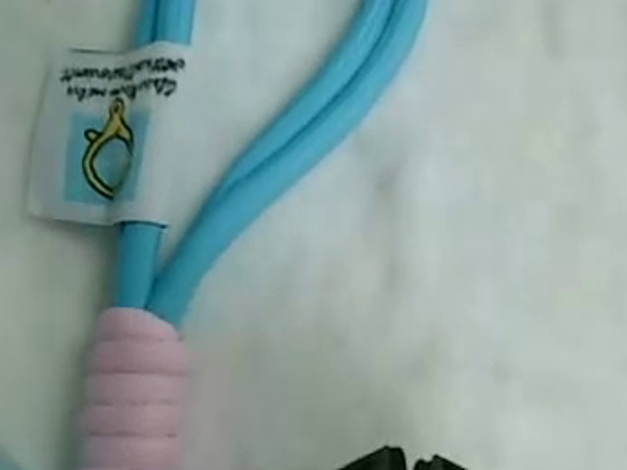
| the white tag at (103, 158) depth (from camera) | 16.2 cm |
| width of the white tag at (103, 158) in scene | 2.7 cm |
